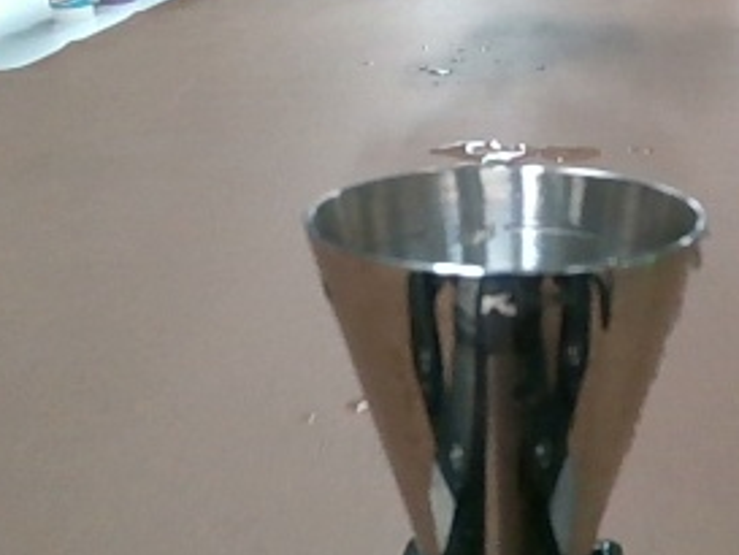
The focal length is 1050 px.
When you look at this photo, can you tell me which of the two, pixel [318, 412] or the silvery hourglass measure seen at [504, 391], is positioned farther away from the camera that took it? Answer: The farther one is pixel [318, 412].
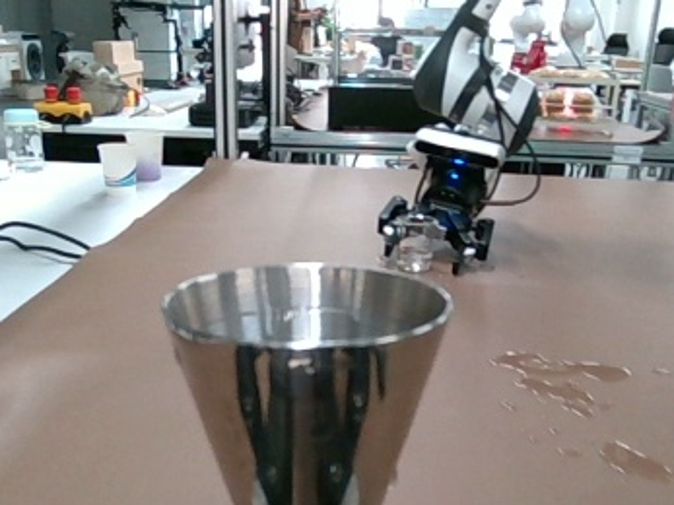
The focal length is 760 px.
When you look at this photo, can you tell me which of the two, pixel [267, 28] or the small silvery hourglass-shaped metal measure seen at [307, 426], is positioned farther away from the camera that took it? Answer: The farther one is pixel [267, 28].
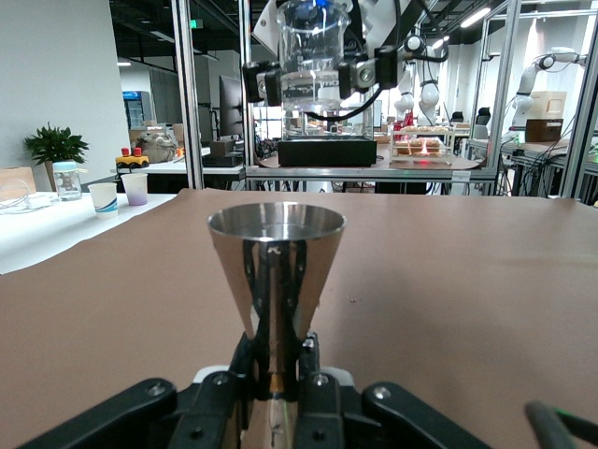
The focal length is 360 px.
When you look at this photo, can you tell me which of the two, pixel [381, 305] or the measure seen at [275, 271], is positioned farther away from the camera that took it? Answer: The farther one is pixel [381, 305].
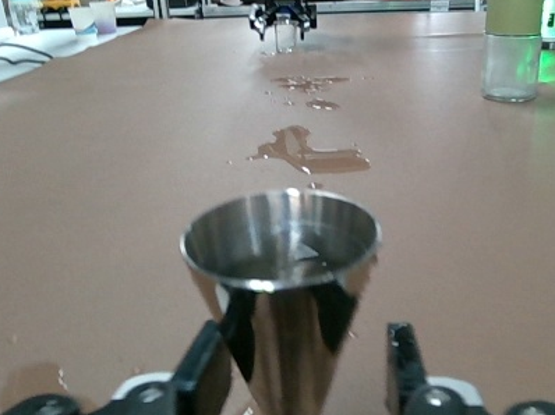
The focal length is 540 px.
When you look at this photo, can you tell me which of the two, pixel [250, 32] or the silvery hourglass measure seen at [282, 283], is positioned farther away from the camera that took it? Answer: The farther one is pixel [250, 32].
